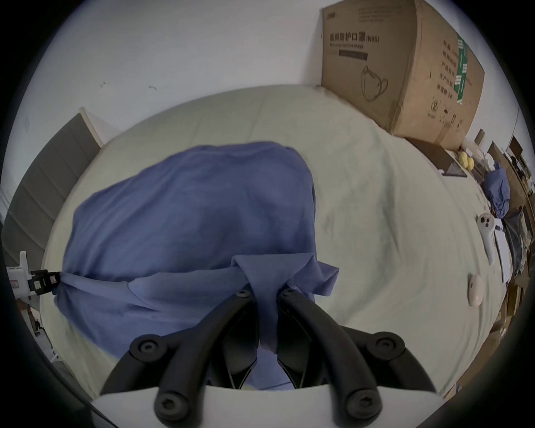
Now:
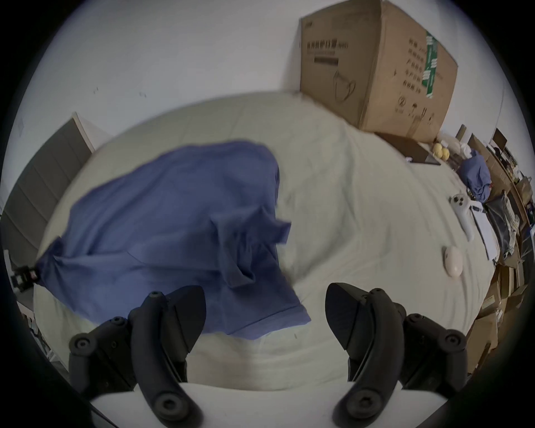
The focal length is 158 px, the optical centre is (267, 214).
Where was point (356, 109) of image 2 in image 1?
[388, 111]
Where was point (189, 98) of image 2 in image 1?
[202, 92]
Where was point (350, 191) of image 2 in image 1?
[392, 214]
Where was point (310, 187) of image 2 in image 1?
[350, 208]
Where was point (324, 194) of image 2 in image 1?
[365, 218]
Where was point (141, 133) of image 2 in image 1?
[150, 129]
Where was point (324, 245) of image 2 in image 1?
[366, 284]
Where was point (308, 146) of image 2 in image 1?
[342, 153]
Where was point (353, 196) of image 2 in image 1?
[395, 220]
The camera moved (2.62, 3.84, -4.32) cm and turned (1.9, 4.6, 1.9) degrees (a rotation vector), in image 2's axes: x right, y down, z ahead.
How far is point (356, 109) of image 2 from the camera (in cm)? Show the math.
In image 1: (388, 111)
Lens distortion: too large to triangulate
Depth ≈ 38.2 cm
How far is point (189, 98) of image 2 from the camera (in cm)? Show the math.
In image 1: (202, 92)
Lens distortion: too large to triangulate
Depth ≈ 67.3 cm
